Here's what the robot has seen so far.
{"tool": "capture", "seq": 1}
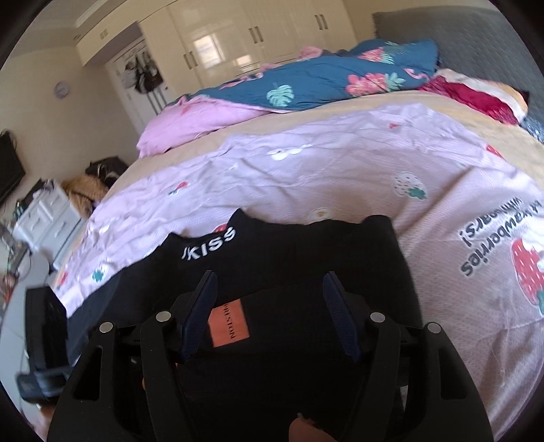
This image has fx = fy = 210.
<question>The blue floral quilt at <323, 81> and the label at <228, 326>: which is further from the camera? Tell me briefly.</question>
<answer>The blue floral quilt is the farther one.</answer>
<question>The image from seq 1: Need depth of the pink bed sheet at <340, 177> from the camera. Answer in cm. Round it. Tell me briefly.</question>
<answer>I'd estimate 32 centimetres.</answer>
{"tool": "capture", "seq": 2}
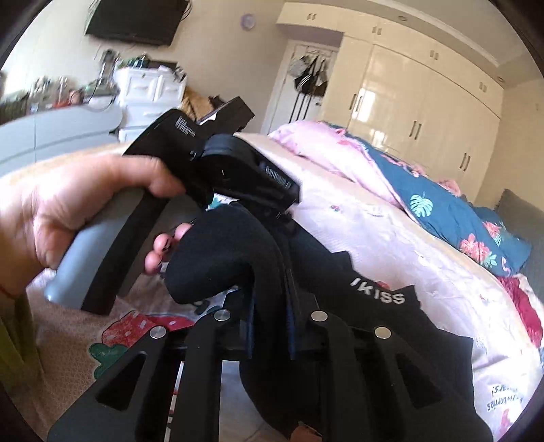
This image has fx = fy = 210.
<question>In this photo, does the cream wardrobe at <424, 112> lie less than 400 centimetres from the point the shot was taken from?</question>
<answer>yes</answer>
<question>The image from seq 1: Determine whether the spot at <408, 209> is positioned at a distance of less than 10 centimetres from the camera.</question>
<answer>no</answer>
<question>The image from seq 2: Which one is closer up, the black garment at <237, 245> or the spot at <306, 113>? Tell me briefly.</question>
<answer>The black garment at <237, 245> sits closer.</answer>
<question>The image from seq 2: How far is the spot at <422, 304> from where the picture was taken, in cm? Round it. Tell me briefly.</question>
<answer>28 centimetres, roughly.</answer>
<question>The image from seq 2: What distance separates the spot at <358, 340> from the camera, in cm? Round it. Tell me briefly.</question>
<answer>Approximately 7 centimetres.</answer>
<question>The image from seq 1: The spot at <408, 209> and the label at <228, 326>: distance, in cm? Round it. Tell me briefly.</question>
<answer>It comes to 25 centimetres.</answer>
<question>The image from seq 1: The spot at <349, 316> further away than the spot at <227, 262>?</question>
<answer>no</answer>
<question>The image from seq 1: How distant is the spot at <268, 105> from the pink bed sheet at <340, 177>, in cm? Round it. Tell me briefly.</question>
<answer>Close to 63 centimetres.</answer>
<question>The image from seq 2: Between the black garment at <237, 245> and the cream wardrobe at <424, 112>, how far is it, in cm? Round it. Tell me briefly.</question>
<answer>approx 276 centimetres</answer>
